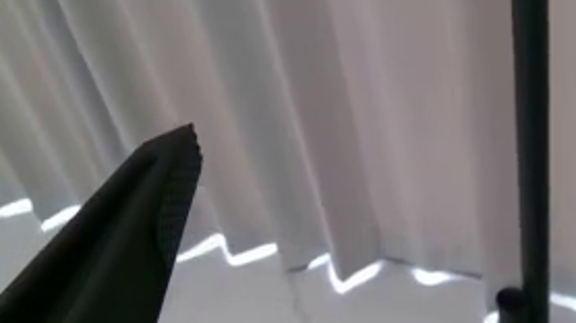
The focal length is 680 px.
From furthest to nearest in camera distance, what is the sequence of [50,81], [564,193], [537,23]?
1. [50,81]
2. [564,193]
3. [537,23]

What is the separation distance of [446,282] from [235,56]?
0.683 metres

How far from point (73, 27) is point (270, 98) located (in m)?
0.448

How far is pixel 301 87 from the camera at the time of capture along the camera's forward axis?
1298mm

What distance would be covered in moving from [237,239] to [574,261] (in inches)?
32.52

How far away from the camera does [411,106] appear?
4.067 feet

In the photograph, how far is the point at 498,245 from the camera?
4.238 feet

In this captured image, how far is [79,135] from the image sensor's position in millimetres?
1760

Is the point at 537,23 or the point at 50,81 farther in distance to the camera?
the point at 50,81

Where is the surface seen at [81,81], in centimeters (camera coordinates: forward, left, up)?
(161.6, 45.6, 18.0)

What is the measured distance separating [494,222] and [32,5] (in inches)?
42.30

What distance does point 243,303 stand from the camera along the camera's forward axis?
1.621 metres

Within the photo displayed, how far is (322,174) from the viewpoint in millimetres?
1402

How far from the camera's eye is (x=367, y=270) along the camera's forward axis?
1.575 meters

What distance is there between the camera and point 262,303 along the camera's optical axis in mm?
1603

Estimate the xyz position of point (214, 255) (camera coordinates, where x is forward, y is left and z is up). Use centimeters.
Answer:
(179.4, 18.1, -24.7)

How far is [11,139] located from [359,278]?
3.416ft

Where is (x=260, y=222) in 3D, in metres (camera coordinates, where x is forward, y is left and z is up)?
(1.653, 0.059, -0.150)

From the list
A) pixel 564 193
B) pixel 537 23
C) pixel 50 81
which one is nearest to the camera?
pixel 537 23

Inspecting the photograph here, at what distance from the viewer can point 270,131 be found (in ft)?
4.742

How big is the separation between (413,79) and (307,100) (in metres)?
0.220
